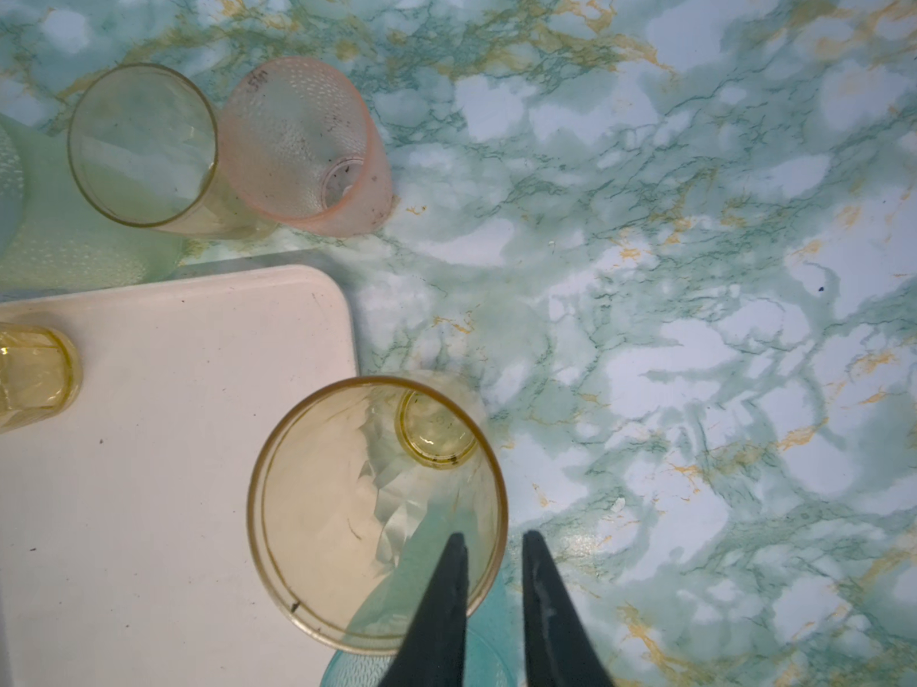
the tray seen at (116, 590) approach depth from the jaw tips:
0.10m
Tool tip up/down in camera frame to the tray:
down
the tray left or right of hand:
left
